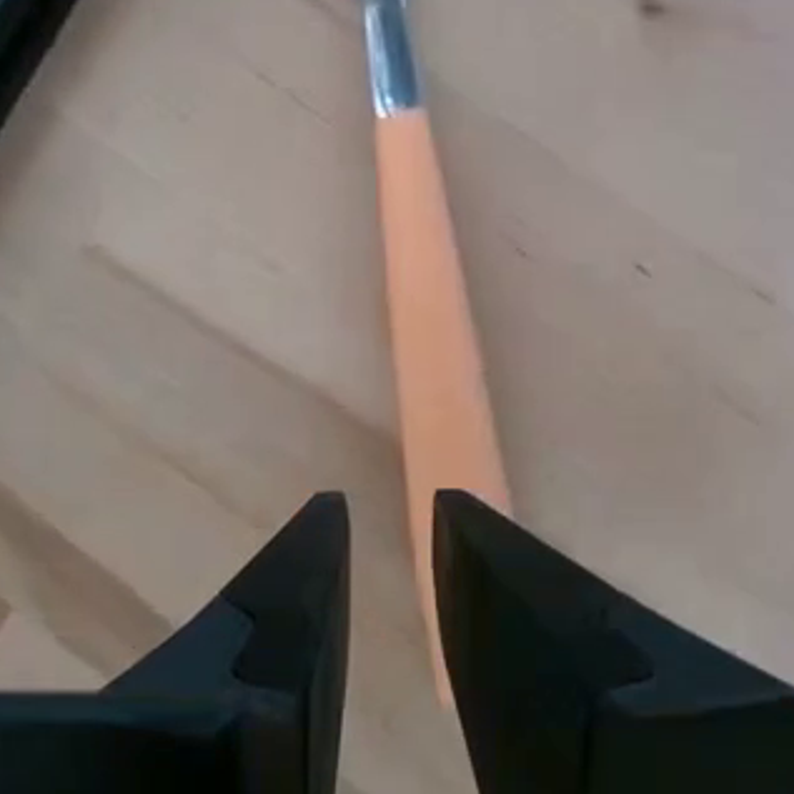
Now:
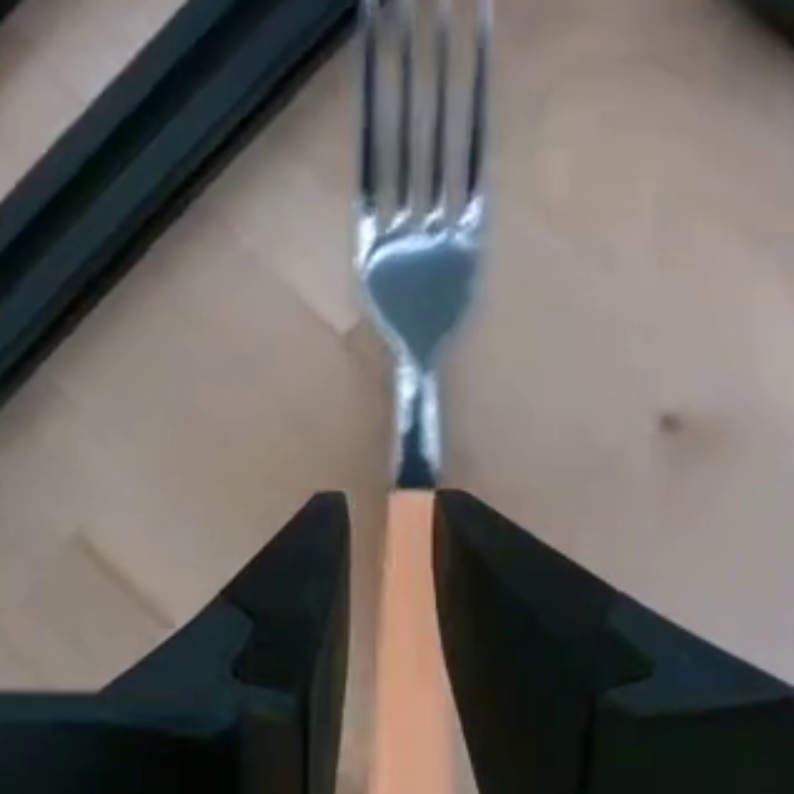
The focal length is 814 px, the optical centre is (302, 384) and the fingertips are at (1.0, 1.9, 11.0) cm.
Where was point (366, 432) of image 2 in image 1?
[347, 82]
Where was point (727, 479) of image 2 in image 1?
[719, 51]
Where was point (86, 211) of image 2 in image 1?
out of view
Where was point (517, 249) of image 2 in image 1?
out of view
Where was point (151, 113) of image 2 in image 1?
out of view
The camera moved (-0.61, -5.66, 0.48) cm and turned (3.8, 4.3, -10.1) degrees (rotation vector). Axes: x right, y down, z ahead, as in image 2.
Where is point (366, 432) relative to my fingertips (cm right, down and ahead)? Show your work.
Same point in image 1: (347, 82)
Lens distortion: small
Corrected for the turn = (347, 82) rotated by (-3.8, -4.3, 10.1) degrees = (332, 150)
Parallax in y = 150 - 432 = -282 px
Pixels from centre = 150 - 384 = -234 px
Depth = (focal length * move down - pixels from centre * move ahead) / parallax = (814 * (-5.66) - (-234) * 0.48) / (-282) = (-4607.24 - (-112.32)) / (-282) = -4494.92 / (-282) = 15.9 cm
Right of the camera = (x - centre x) * depth / focal length = (366 - 302) * 15.9 / 814 = 1.3 cm
Down from the camera = (y - centre y) * depth / focal length = (432 - 384) * 15.9 / 814 = 0.9 cm
Offset = (right, down, depth) - fingertips = (1.3, 0.9, 15.9) - (1.0, 1.9, 11.0) = (0.3, -1.0, 4.9) cm
Would the fingertips close on that exact spot? no
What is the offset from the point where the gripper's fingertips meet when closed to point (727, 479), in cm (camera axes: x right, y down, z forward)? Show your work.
Same point in image 1: (719, 51)
Lens distortion: small
Corrected for the turn = (719, 51) rotated by (-3.8, -4.3, 10.1) degrees = (681, 191)
Parallax in y = 191 - 479 = -288 px
Pixels from centre = 191 - 384 = -193 px
Depth = (focal length * move down - pixels from centre * move ahead) / parallax = (814 * (-5.66) - (-193) * 0.48) / (-288) = (-4607.24 - (-92.64)) / (-288) = -4514.6 / (-288) = 15.7 cm
Right of the camera = (x - centre x) * depth / focal length = (727 - 302) * 15.7 / 814 = 8.2 cm
Down from the camera = (y - centre y) * depth / focal length = (479 - 384) * 15.7 / 814 = 1.8 cm
Offset = (right, down, depth) - fingertips = (8.2, 1.8, 15.7) - (1.0, 1.9, 11.0) = (7.2, -0.1, 4.7) cm
Would the fingertips close on that exact spot? no
